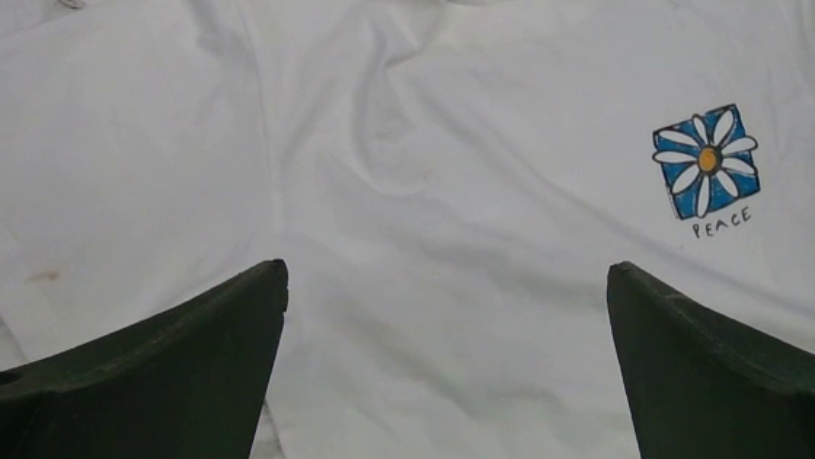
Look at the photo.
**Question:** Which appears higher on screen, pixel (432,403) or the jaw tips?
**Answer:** The jaw tips.

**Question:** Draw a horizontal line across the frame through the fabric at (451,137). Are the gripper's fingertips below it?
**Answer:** Yes.

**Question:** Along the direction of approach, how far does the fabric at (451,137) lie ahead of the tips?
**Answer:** Approx. 187 millimeters.

